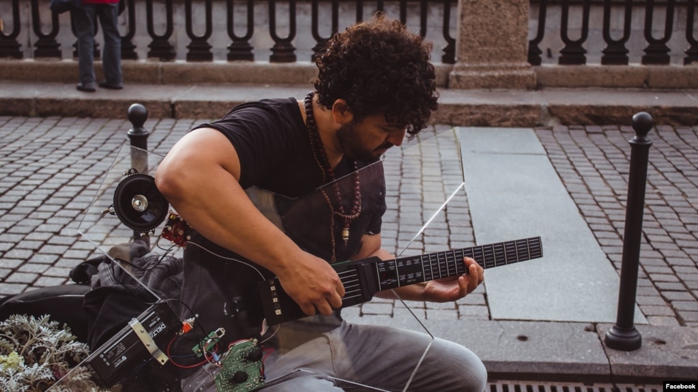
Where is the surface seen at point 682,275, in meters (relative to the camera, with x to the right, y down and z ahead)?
(1.90, 0.45, 4.68)

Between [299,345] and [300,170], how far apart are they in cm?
51

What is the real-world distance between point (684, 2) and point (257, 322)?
14858 millimetres

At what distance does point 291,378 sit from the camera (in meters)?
2.26

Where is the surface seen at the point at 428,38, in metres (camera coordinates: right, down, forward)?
(1.53, -3.03, 15.77)

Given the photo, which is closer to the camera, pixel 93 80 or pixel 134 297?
pixel 134 297

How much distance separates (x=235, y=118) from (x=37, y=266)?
2.82 m

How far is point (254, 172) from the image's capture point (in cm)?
231

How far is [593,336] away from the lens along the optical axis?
3957 millimetres

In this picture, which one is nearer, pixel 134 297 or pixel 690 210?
pixel 134 297

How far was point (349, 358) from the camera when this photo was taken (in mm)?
2475

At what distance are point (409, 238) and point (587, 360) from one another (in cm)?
144

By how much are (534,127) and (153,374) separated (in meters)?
6.22

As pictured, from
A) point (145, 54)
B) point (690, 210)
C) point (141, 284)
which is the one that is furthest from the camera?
point (145, 54)

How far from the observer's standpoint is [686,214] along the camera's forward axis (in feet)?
18.6

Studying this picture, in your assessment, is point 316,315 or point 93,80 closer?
point 316,315

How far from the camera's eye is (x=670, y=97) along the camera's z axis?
8.27 m

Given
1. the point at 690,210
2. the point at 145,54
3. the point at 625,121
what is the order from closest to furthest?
the point at 690,210
the point at 625,121
the point at 145,54

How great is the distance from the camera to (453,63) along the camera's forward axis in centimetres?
899

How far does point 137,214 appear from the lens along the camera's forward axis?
2.32m

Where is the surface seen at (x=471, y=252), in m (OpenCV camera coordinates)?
(0.37, 0.17, 2.48)

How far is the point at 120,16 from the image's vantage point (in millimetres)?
16078

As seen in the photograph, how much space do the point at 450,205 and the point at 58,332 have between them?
3730mm
